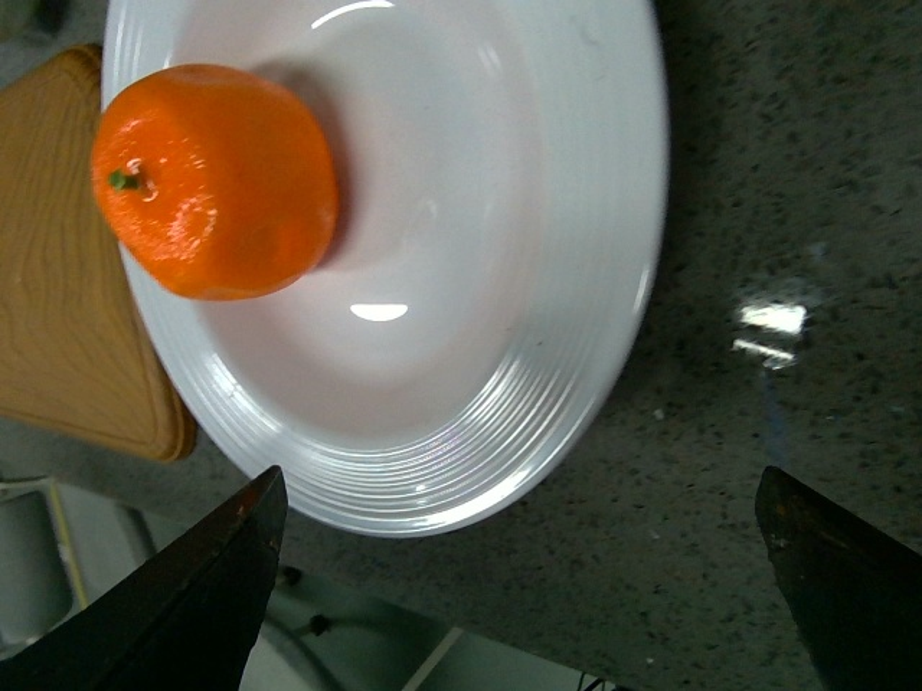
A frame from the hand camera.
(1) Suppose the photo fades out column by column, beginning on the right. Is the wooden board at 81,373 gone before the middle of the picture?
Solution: No.
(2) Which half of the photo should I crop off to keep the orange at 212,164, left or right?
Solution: Right.
